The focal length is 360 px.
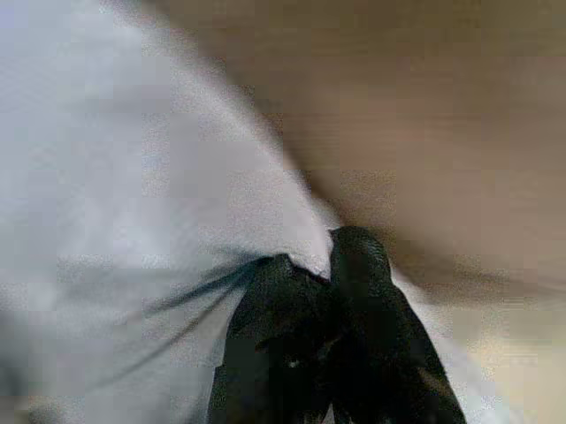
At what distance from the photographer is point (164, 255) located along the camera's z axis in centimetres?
7.7

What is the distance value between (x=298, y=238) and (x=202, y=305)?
0.030m

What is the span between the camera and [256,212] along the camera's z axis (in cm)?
7.6

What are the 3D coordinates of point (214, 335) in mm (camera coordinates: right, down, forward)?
(-17, 31, 89)

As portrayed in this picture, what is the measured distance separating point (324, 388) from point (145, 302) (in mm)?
46

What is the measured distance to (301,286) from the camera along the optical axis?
72 millimetres

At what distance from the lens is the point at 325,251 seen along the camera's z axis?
0.075 m

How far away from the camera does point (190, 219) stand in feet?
0.250

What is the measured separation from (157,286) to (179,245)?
0.012m

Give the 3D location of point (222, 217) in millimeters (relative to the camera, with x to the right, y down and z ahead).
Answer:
(-13, 1, 76)

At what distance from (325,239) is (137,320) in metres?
0.052

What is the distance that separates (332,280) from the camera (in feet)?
0.233

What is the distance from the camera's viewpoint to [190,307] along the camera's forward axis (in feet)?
0.282

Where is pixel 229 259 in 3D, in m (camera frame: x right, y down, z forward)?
(-0.012, 0.011, 0.079)

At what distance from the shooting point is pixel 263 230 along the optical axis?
0.076m

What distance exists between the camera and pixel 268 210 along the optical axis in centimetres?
7.6
